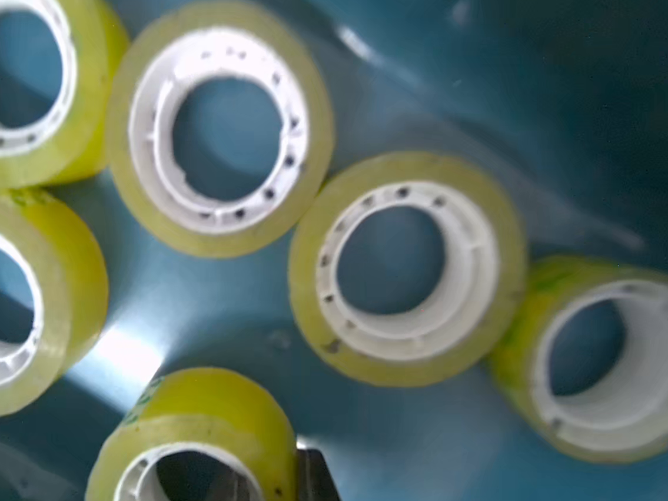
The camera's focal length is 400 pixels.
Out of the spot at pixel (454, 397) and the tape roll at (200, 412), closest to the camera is the tape roll at (200, 412).
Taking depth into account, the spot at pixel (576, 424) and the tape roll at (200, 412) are 3.3 inches apart.
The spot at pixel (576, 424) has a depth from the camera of 3.8 inches.
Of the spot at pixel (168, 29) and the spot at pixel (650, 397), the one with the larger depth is the spot at pixel (650, 397).
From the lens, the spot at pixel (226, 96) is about 3.6 inches away.
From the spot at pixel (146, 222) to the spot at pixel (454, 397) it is 3.4 inches.
